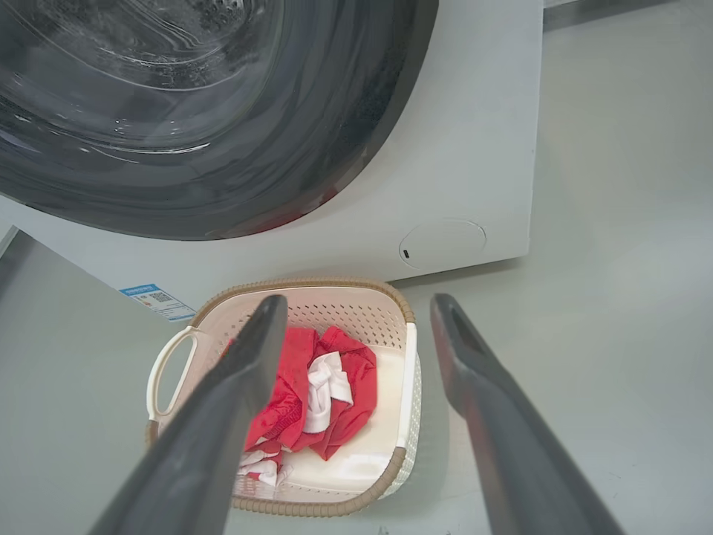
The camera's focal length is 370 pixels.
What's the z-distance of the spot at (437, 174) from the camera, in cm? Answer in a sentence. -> The depth at the spot at (437, 174) is 39.2 centimeters.
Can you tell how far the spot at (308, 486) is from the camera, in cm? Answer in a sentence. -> The camera sees the spot at (308, 486) at a depth of 40.3 centimeters.
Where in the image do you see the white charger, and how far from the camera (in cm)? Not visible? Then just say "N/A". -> N/A
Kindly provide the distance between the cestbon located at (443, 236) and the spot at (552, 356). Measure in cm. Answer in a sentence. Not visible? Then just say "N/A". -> N/A
